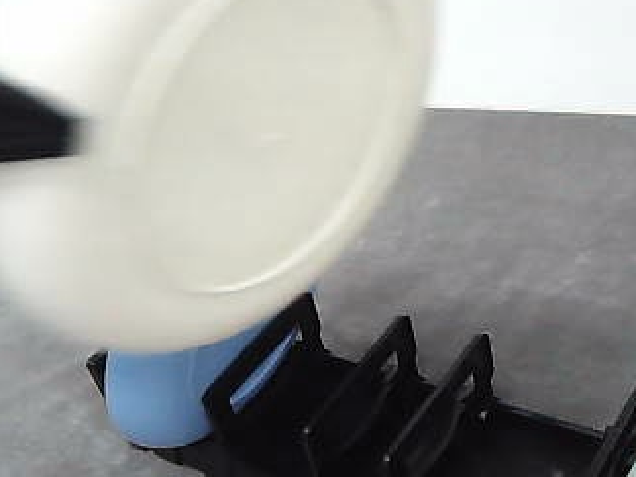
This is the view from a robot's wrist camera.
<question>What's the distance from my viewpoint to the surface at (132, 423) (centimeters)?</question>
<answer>About 49.3 centimeters.</answer>
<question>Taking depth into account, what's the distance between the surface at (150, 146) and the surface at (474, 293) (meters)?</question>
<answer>About 0.404 meters.</answer>
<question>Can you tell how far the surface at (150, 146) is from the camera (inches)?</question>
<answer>About 11.3 inches.</answer>
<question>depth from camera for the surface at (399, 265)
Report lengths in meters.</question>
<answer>About 0.701 meters.</answer>
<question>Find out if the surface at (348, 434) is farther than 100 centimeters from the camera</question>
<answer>No.</answer>
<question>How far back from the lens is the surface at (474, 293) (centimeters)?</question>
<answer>About 64.8 centimeters.</answer>
